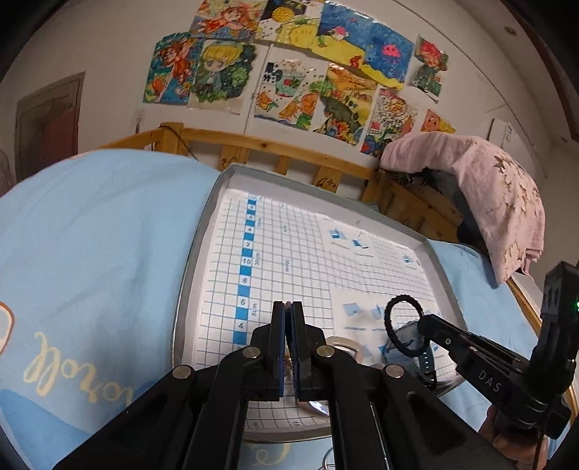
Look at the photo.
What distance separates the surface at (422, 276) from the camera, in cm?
32.1 cm

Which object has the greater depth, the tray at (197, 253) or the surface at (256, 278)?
the surface at (256, 278)

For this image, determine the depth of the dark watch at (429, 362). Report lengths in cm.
18.0 cm

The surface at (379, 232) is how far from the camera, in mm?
325 mm

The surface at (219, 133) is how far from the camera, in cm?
86.0 cm

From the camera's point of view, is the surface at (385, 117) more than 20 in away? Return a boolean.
true

